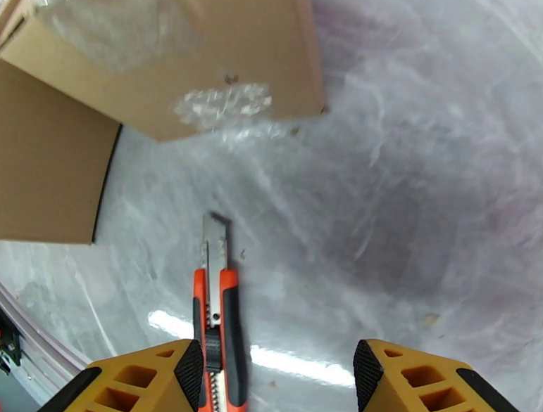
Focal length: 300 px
point (x=148, y=138) vs point (x=85, y=34), which is further away
Point (x=148, y=138)
Along the viewing direction, how far away is point (x=448, y=273)?
16.7 centimetres
Could you estimate how far point (x=453, y=4) is from the camera?
18.3 centimetres
So how far away from us is point (x=313, y=46) in this picture?
12.7 centimetres
